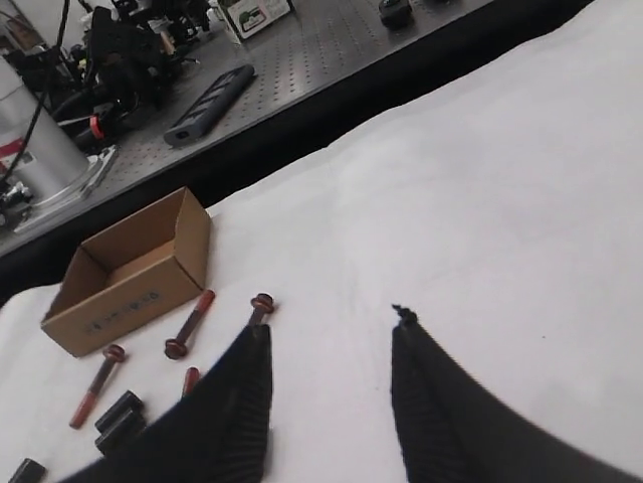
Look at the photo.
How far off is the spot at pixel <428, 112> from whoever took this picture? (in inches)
23.9 in
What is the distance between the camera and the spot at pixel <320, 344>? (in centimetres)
37.4 cm
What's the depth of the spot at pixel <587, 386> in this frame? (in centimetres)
26.0 cm
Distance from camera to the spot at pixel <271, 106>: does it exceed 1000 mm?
no
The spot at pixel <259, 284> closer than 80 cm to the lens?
yes
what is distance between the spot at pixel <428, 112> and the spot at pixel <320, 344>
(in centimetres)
35.0 cm
